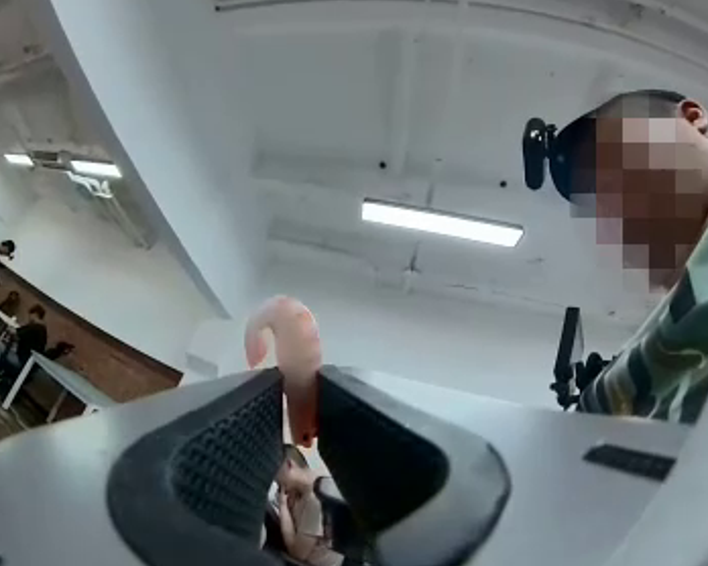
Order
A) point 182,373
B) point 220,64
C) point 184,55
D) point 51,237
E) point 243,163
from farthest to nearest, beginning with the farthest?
point 51,237 > point 182,373 > point 243,163 > point 220,64 > point 184,55

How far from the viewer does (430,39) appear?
166.8 centimetres

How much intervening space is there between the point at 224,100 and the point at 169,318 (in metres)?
2.744

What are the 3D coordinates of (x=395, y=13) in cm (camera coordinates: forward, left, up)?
(146.6, -33.9, 162.6)

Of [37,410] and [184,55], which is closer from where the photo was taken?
[184,55]

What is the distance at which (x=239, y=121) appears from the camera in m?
2.279

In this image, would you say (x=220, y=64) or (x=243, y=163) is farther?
(x=243, y=163)

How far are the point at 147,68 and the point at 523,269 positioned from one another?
3.772 meters

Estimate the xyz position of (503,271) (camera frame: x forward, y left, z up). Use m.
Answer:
(3.332, -1.629, 0.079)

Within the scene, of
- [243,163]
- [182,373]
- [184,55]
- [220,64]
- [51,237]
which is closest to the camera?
[184,55]

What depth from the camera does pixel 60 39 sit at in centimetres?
70.2

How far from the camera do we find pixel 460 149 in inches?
92.51

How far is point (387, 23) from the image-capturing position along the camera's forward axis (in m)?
1.529

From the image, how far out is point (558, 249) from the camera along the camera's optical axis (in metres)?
2.917

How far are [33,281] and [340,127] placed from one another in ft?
17.384

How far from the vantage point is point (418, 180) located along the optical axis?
2.640 m

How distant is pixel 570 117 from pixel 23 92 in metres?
6.782

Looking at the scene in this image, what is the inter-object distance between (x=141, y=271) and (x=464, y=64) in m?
4.463

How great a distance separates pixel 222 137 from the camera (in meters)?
2.154

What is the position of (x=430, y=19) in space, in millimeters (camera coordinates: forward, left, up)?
(1466, -549, 1561)

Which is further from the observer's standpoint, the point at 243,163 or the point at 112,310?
the point at 112,310

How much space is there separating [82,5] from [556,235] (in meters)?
3.887

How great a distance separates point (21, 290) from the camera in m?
3.309
